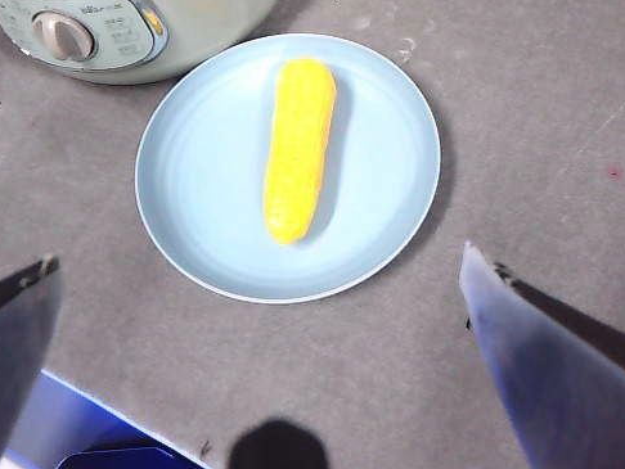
**Question:** If the wrist camera were aimed at the corn, which way should it pan to aim at the knob, left or right?
a) right
b) left
**Answer:** b)

**Question:** A point further along the ray from the corn past the knob lies on which side of the knob, left or right?
a) left
b) right
**Answer:** a)

**Question:** Suppose a robot drags the plate at [205, 141] a little to the left. Relative to the image, is that away from the centre or toward the centre?
a) away from the centre
b) toward the centre
**Answer:** a)

